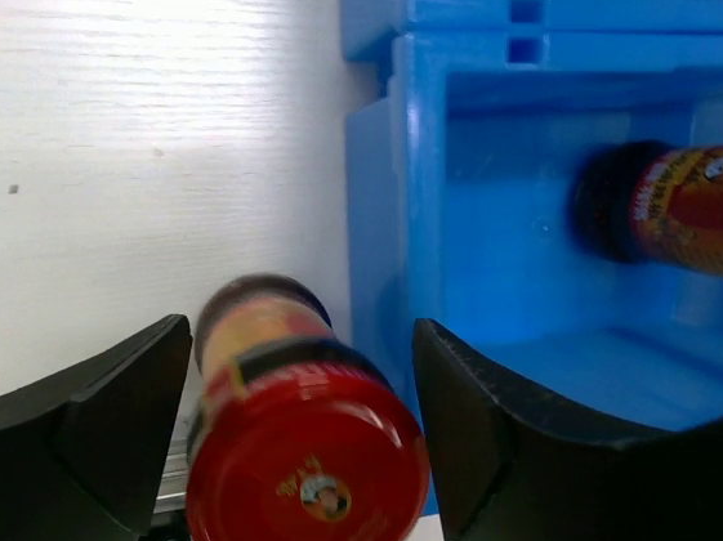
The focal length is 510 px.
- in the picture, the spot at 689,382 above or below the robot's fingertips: below
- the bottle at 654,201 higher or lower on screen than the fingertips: higher
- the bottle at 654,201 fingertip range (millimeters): 182
